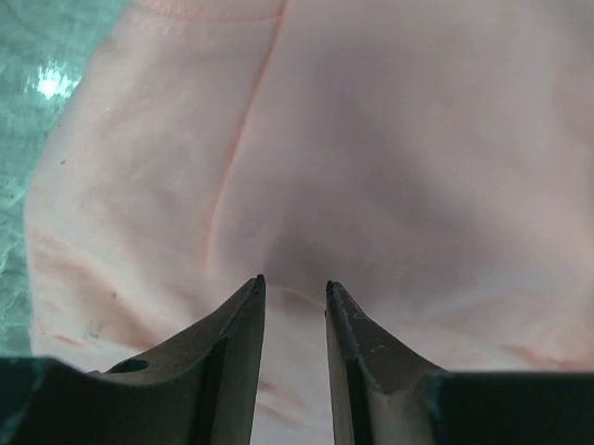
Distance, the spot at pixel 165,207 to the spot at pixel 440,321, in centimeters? 11.7 centimeters.
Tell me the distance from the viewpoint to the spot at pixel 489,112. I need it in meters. 0.140 meters.
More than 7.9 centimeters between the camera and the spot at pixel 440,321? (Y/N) Y.
